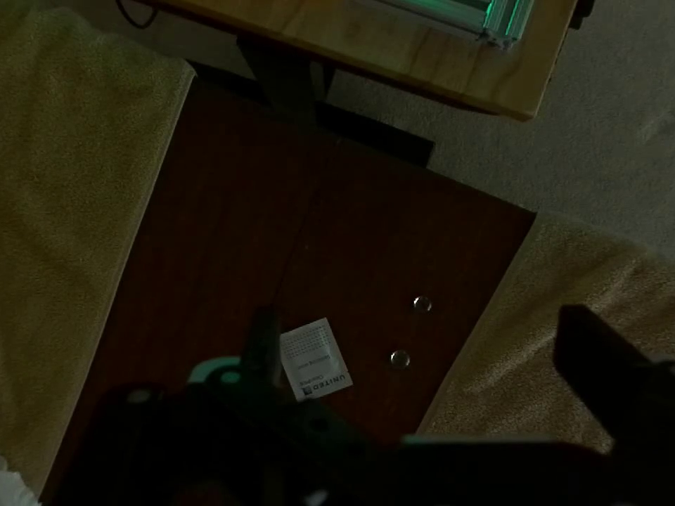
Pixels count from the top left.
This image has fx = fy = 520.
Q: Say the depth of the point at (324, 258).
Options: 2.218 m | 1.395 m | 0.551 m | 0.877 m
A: 0.551 m
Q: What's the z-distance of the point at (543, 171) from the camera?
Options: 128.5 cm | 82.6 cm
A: 128.5 cm
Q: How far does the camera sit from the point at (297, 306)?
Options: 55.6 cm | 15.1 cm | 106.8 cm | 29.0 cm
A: 55.6 cm
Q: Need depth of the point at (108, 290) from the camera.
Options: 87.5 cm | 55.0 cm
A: 55.0 cm
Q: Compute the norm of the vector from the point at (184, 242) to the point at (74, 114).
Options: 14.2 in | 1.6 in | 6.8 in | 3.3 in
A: 6.8 in
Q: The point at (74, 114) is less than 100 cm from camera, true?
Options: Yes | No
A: Yes
